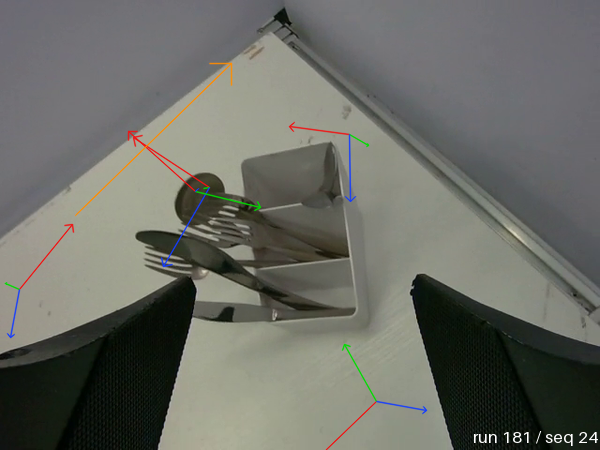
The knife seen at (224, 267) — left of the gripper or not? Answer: yep
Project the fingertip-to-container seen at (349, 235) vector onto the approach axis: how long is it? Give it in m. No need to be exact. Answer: ~0.12 m
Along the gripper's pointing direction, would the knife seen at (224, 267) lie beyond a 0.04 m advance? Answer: yep
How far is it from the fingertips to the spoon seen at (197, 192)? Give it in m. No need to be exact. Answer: ~0.20 m
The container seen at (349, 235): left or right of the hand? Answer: right
